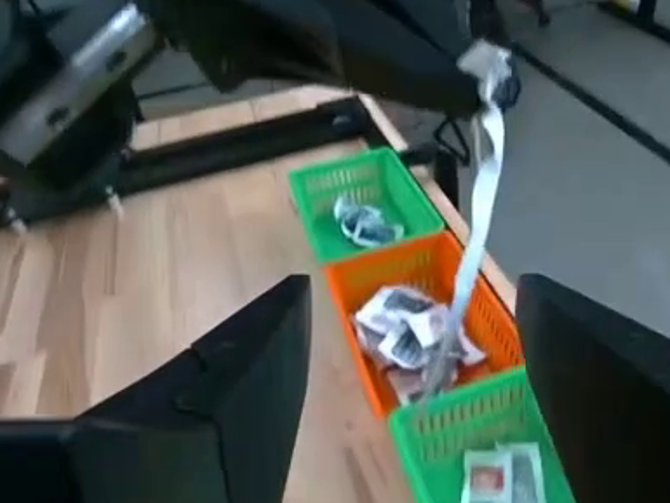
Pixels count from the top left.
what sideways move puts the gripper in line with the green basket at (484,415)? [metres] right: 0.065
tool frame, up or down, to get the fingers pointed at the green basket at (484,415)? down
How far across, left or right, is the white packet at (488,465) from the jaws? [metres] right: 0.066
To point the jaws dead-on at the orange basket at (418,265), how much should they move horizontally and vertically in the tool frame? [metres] right: 0.031, down: 0.170
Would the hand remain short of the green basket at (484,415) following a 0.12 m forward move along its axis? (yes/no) yes
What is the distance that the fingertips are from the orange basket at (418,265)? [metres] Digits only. 0.382
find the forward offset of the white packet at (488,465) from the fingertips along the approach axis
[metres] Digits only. 0.184
